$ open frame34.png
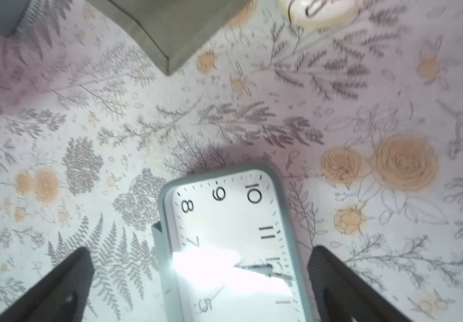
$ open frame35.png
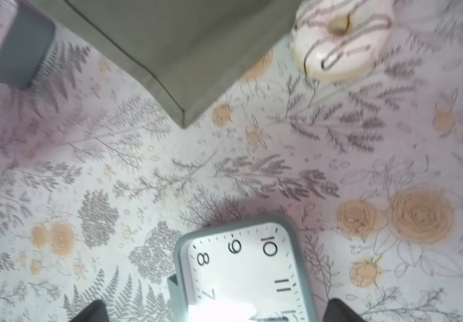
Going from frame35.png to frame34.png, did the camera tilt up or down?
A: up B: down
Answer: B
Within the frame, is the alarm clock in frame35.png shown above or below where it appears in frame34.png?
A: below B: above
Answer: A
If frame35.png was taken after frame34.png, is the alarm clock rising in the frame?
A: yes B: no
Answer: B
